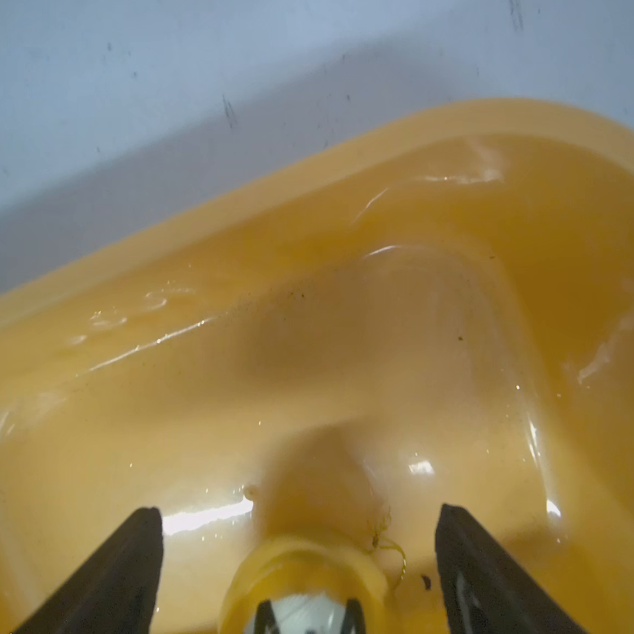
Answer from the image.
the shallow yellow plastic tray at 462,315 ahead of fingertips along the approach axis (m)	0.054
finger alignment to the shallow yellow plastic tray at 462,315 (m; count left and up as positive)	(-0.062, +0.030)
